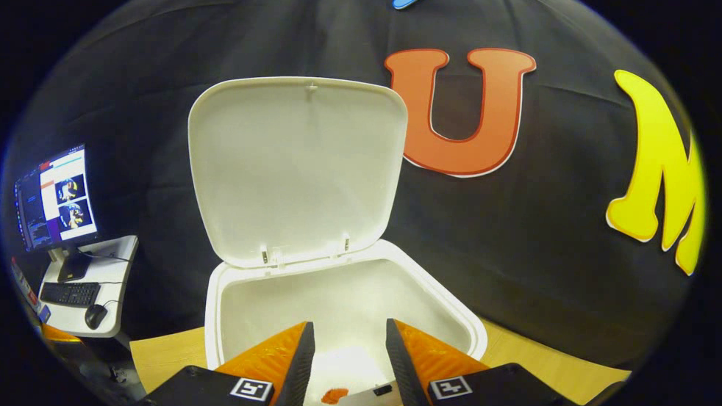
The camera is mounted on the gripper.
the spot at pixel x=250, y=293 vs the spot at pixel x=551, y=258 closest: spot at pixel x=250, y=293
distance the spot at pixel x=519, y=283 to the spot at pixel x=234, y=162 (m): 0.515
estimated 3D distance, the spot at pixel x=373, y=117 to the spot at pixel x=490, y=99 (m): 0.260
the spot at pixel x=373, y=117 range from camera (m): 0.192
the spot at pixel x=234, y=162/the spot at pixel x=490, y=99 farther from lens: spot at pixel x=490, y=99
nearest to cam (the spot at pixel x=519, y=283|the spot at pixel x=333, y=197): spot at pixel x=333, y=197
